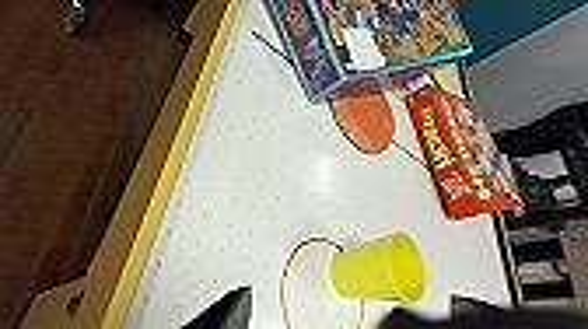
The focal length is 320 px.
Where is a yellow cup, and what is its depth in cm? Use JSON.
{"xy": [376, 267], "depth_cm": 31.5}
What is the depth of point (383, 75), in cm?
45.6
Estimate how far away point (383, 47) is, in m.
0.456
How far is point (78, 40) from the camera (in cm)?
106.3
